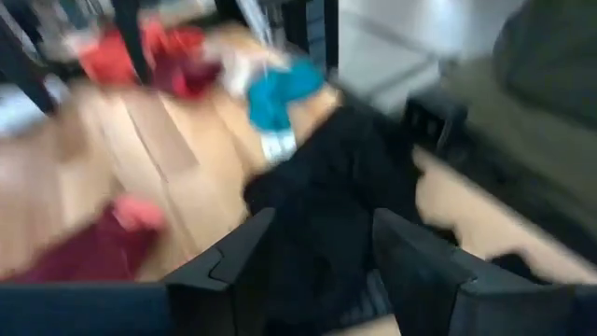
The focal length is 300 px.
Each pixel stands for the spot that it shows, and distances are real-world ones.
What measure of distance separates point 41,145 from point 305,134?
1.075ft

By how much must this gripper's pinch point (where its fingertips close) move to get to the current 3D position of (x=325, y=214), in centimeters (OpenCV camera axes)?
(0.8, 1.3, 11.3)

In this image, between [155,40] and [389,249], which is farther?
[155,40]

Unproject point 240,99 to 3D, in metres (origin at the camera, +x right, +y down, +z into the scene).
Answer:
(-0.077, -0.091, 0.387)

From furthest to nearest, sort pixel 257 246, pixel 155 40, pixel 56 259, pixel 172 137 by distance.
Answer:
pixel 155 40 > pixel 172 137 > pixel 56 259 > pixel 257 246

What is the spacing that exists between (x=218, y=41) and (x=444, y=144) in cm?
41.6

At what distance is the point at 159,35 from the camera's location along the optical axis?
0.46 metres

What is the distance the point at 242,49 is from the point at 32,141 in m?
0.31

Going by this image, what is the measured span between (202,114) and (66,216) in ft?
0.58

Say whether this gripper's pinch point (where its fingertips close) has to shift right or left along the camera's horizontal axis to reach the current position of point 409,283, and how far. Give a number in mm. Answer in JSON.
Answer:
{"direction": "right", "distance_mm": 19}

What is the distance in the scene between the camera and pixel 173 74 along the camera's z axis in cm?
40.1

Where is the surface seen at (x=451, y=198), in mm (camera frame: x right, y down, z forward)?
(128, 24, 256)

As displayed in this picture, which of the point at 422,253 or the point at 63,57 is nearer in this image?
the point at 422,253

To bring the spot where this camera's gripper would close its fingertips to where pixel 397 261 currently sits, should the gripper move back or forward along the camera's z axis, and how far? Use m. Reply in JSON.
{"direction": "back", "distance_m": 0.024}

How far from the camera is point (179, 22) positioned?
21.77 inches

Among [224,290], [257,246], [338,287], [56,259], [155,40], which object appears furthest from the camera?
[155,40]

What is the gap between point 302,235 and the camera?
21.1 centimetres

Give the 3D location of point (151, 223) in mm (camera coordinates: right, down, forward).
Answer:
(-129, 46, 261)

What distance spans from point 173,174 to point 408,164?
0.23 m

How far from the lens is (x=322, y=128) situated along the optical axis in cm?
29.8

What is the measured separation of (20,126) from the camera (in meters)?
0.39

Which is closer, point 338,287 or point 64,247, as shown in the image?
point 338,287

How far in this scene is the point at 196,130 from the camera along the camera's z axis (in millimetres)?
358

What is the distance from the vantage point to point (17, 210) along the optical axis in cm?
29.9

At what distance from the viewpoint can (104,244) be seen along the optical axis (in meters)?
0.25

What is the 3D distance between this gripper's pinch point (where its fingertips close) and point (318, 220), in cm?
11.0

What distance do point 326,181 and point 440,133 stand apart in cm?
11.4
